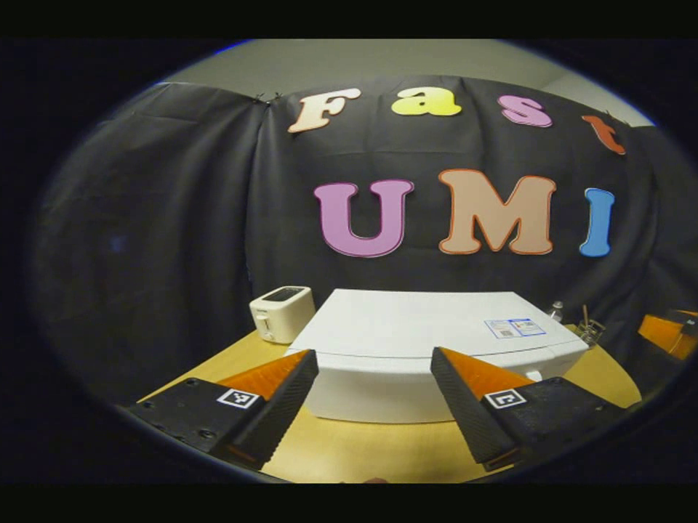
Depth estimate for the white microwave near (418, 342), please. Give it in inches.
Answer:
10.1
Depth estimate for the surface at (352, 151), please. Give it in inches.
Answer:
24.9
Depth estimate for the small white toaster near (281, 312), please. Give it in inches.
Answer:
22.4
